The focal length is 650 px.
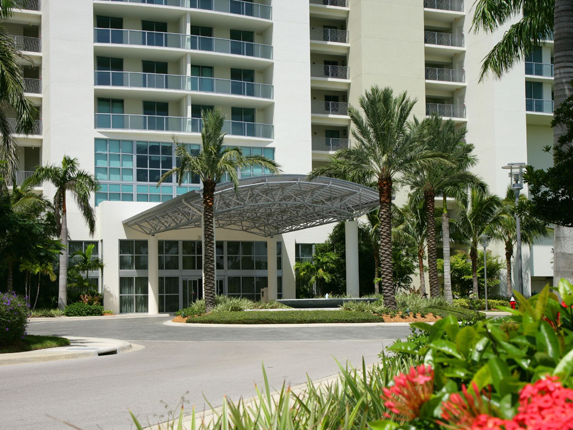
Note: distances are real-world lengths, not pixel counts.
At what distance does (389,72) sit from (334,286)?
17123 millimetres

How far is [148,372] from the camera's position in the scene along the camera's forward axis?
510 inches

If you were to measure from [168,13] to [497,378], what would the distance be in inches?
1771

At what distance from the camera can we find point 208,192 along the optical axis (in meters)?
31.4

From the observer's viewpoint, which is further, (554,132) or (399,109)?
(399,109)

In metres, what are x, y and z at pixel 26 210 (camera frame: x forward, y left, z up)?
(36.52, 14.57, 0.23)

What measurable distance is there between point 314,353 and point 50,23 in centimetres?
3353

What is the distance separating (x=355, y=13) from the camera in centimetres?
4993

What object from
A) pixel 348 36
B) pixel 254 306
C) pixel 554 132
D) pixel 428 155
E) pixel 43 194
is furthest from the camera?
pixel 348 36

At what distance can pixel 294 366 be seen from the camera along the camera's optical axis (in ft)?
44.3

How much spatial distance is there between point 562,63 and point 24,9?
126 feet

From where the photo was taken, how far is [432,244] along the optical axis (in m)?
33.3

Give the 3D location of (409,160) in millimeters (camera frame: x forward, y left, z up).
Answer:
(29395, -5573, 2470)

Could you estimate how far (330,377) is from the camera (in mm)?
10713

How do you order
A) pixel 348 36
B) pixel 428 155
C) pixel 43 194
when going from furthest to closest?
pixel 348 36 > pixel 43 194 > pixel 428 155

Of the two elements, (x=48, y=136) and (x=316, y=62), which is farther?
(x=316, y=62)

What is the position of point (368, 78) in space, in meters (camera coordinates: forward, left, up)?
(48.80, -6.18, 10.28)

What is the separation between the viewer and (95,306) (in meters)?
37.9

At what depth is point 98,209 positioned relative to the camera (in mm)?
40719

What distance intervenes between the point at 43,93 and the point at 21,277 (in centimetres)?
1219

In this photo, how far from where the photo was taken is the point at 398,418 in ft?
11.1

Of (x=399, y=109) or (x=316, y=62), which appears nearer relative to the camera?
(x=399, y=109)

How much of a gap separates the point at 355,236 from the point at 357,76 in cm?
1513
